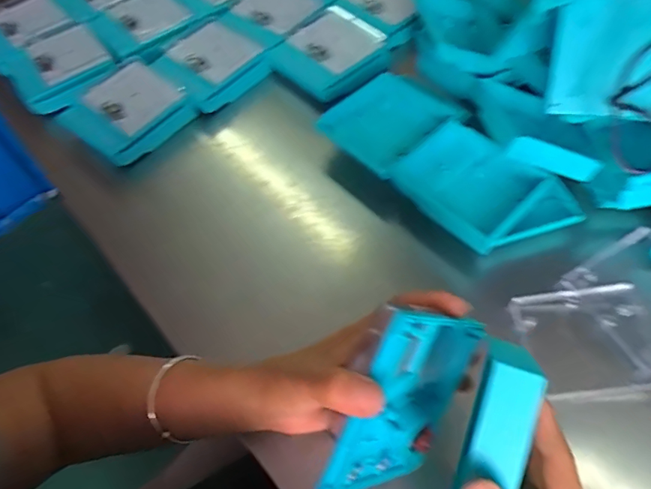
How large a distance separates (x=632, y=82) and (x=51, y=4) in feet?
2.30

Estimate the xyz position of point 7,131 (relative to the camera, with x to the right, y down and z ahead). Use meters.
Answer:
(-0.838, -0.297, 1.225)

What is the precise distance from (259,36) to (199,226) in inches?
9.91

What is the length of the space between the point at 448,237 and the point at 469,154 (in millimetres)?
91

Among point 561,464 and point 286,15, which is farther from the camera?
point 286,15

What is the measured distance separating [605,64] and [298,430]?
1.344 feet

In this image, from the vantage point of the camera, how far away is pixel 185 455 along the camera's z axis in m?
0.55

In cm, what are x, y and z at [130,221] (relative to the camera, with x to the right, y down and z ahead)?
(-23.2, -2.7, 55.4)

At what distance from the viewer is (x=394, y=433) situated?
272mm

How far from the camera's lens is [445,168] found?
472 millimetres

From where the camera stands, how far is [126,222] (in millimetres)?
553

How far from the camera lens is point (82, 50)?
578 millimetres

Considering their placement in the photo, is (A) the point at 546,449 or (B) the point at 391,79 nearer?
(A) the point at 546,449

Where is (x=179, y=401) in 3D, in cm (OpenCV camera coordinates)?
(-10.2, 10.9, 32.4)

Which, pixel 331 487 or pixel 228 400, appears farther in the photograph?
pixel 228 400

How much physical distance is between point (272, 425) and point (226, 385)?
0.140 ft

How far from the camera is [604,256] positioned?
0.42 meters

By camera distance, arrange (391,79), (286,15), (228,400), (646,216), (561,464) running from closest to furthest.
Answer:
(561,464) < (228,400) < (646,216) < (391,79) < (286,15)

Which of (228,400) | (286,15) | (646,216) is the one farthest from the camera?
(286,15)

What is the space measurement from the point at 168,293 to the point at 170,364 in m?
0.29

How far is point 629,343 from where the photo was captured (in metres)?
0.40

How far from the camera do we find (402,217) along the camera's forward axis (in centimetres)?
47.6

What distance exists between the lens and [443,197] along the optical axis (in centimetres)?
46.7
